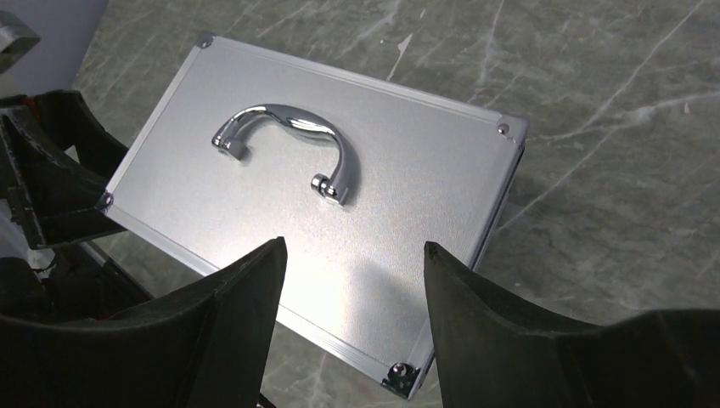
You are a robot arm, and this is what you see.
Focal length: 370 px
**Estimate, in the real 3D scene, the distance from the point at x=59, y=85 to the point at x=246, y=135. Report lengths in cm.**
Approximately 56.5 cm.

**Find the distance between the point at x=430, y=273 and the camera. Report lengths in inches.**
I'd estimate 5.1 in.

